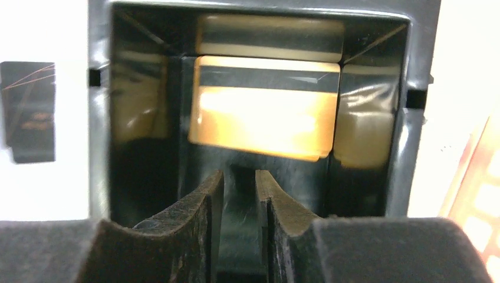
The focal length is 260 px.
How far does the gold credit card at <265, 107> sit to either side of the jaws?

Roughly 1.6 centimeters to the right for the gold credit card at <265, 107>.

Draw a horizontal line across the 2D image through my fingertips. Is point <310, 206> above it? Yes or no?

No.

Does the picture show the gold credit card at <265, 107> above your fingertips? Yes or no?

Yes.

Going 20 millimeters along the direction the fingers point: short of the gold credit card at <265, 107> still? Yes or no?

yes

